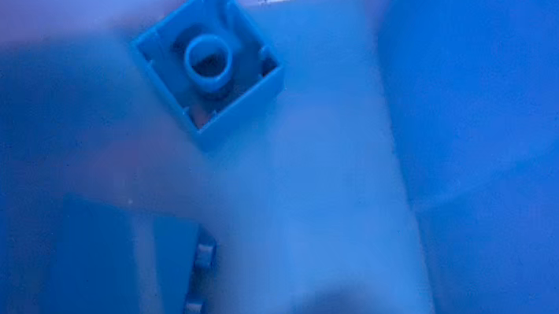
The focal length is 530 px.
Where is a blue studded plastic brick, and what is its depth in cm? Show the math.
Pixel: (208, 61)
Edge pixels: (163, 100), (258, 30)
Size in pixels = √((258 - 163)² + (100 - 30)²) = 118 px
True size ≈ 3.3 cm
Depth = focal length × true size / size in pixels = 530 × 3.3 / 118 = 14.8 cm
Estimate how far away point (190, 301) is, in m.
0.152
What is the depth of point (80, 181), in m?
0.165
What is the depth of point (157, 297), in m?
0.147
